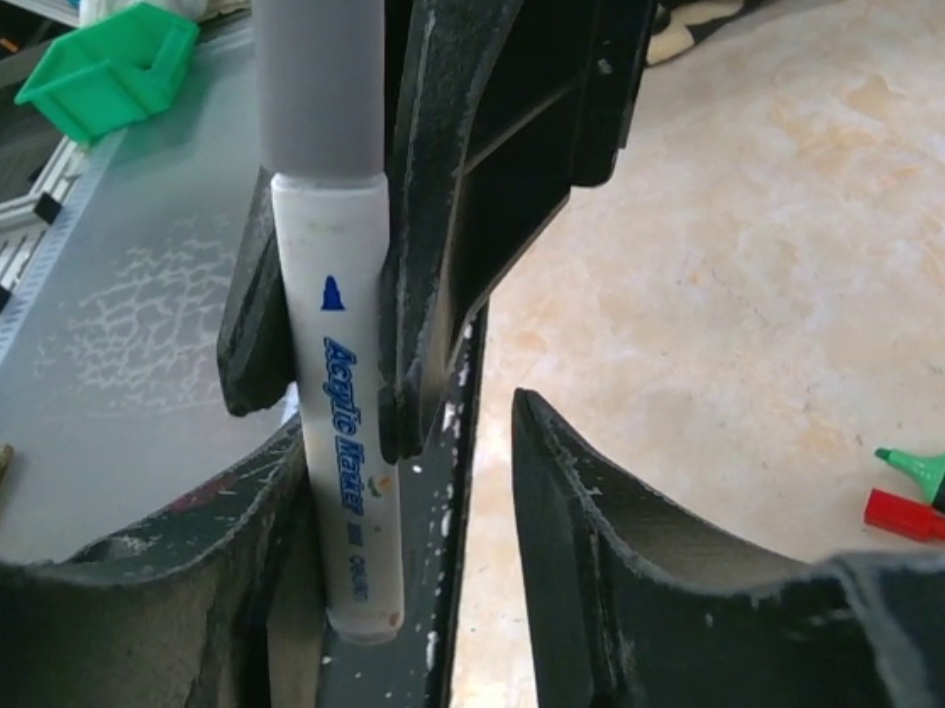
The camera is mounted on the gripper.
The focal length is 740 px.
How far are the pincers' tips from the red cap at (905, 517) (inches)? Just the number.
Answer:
9.9
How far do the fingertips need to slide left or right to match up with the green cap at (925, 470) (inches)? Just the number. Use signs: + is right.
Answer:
8.0
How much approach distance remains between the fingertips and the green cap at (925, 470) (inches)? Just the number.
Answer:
2.5
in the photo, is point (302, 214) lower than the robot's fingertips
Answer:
no
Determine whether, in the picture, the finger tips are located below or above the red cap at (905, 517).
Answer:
above
